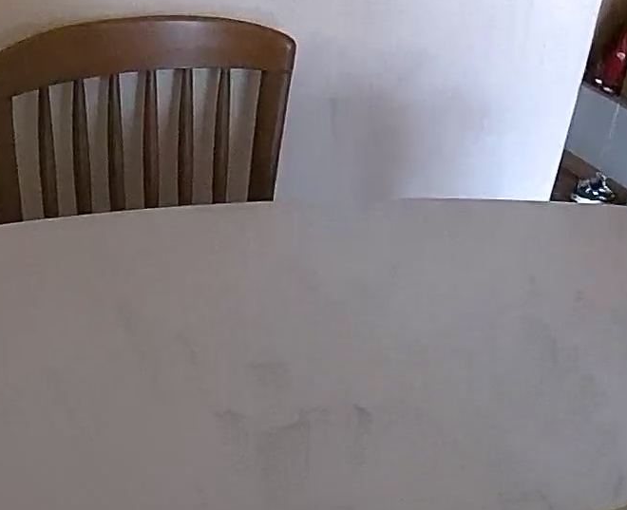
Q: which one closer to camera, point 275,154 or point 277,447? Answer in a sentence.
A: From the camera's viewpoint, the closer of point 275,154 and point 277,447 is point 277,447.
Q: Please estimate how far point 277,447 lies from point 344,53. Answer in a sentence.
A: The distance separating point 277,447 and point 344,53 is roughly 94.3 centimeters.
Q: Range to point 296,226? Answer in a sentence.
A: Looking through the camera, point 296,226 is about 46.3 centimeters away.
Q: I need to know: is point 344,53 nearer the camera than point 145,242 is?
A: Nope
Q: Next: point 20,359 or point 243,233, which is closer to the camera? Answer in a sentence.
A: Comparing point 20,359 and point 243,233, the smaller distance from the camera belongs to point 20,359.
